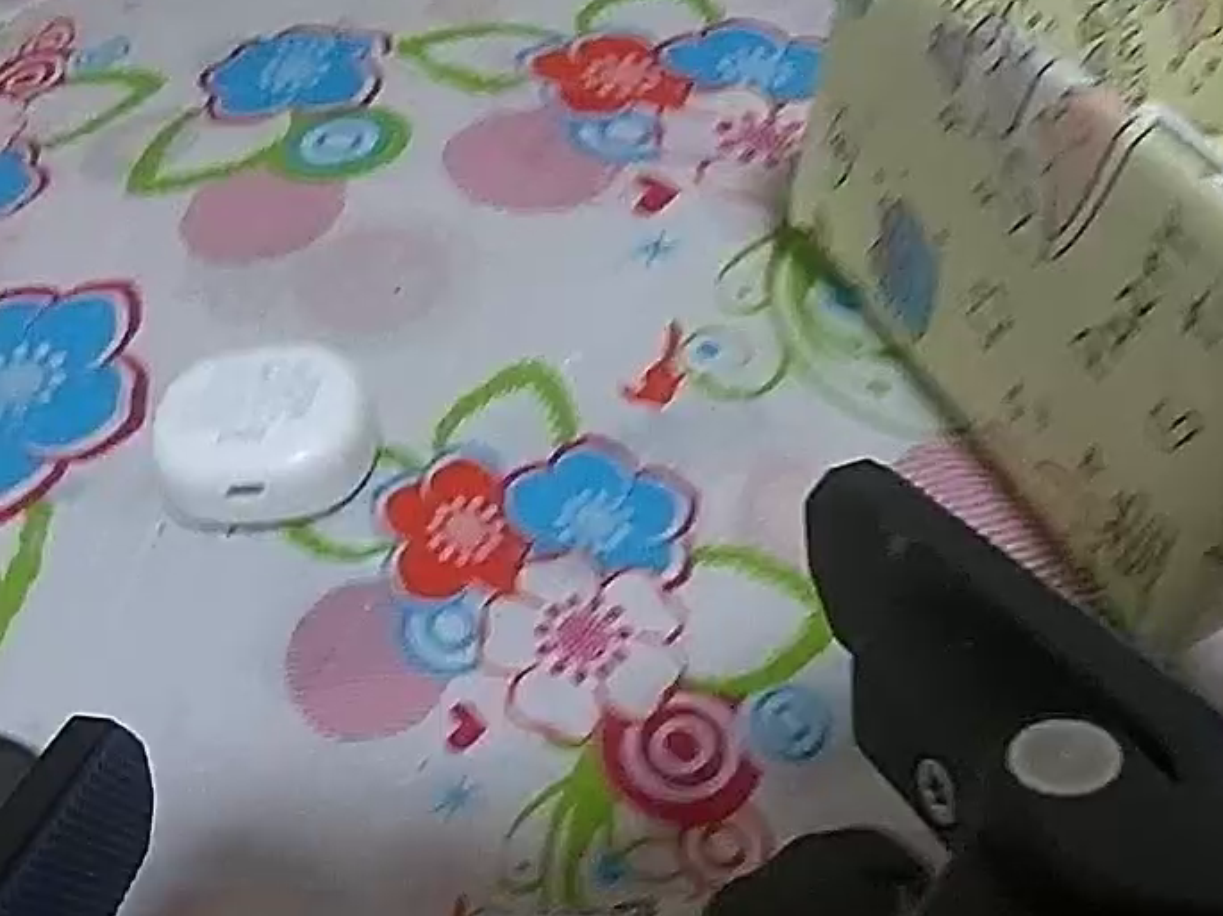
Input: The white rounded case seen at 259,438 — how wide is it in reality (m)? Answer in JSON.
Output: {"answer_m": 0.05}
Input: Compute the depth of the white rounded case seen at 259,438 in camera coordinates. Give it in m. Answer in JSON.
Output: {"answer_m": 0.23}
